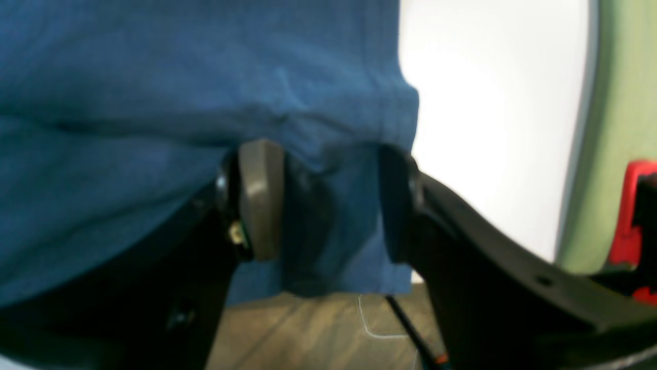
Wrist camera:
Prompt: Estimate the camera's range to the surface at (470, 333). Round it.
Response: The camera is 7 centimeters from the surface at (470, 333).

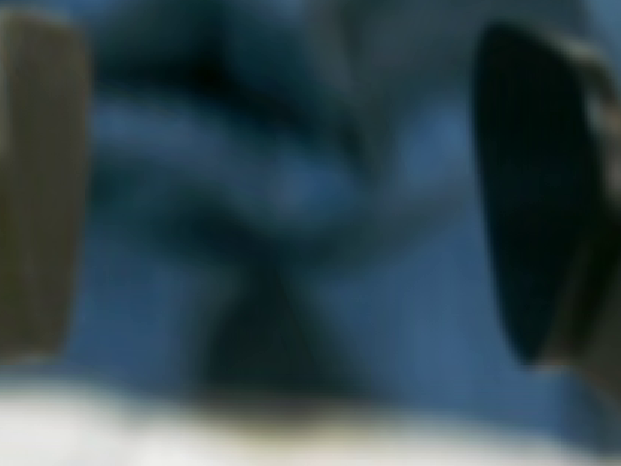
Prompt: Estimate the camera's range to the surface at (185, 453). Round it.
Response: The camera is 15 centimeters from the surface at (185, 453).

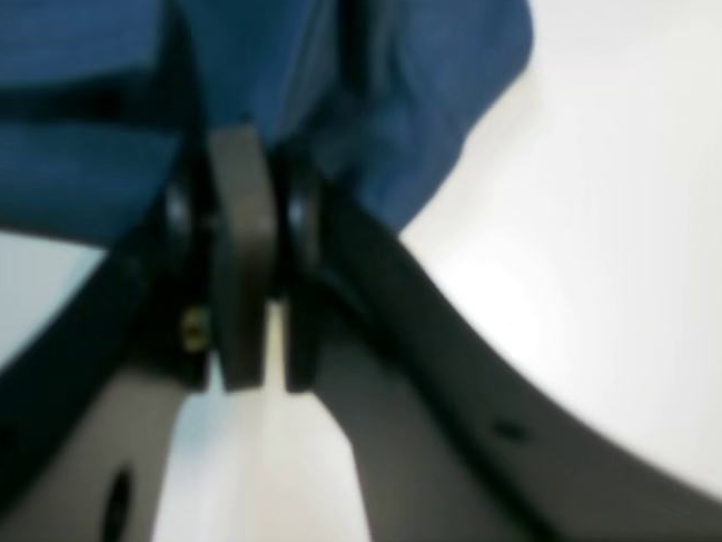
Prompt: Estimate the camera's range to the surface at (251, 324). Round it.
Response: The camera is 10 centimeters from the surface at (251, 324).

